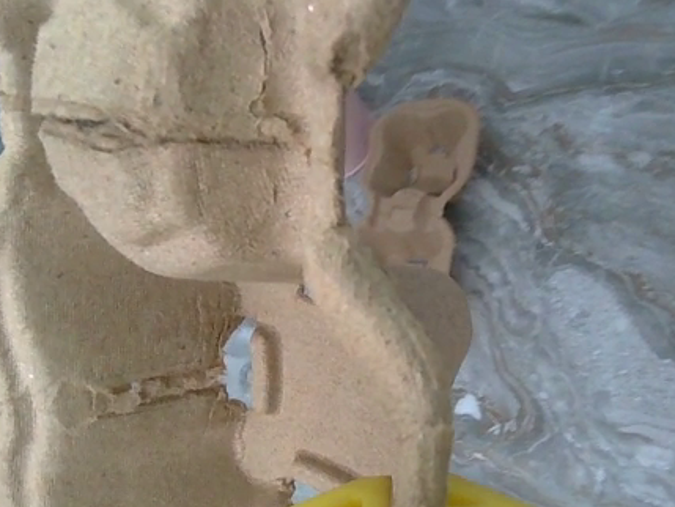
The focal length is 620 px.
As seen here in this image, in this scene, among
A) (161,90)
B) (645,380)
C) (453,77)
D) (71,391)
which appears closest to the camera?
(161,90)

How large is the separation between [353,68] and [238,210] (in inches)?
0.82

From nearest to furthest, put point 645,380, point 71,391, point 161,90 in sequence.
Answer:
point 161,90 < point 71,391 < point 645,380

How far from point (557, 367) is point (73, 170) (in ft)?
1.358

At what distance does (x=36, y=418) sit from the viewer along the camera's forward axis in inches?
4.58

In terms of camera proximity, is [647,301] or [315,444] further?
[647,301]

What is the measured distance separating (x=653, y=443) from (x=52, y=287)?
1.278 feet

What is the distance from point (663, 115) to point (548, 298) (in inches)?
6.82

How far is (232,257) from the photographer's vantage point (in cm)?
7.4

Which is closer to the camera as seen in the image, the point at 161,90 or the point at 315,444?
the point at 161,90

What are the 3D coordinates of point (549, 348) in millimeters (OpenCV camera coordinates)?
(157, 70, 441)

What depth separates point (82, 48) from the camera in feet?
0.236

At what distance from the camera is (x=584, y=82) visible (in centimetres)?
51.5

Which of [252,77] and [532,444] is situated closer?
[252,77]

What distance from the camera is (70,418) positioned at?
0.117m

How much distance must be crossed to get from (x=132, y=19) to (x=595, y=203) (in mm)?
458

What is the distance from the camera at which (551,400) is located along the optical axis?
0.426 m

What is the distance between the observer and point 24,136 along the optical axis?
9.9cm

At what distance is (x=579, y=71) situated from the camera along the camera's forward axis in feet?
1.713

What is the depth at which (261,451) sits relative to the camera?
0.134 metres

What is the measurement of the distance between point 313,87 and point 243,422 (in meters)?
0.089

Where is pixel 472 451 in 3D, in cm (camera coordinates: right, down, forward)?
(9.9, 14.5, 44.0)

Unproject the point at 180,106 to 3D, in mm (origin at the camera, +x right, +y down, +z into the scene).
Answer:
(-17, -16, 68)
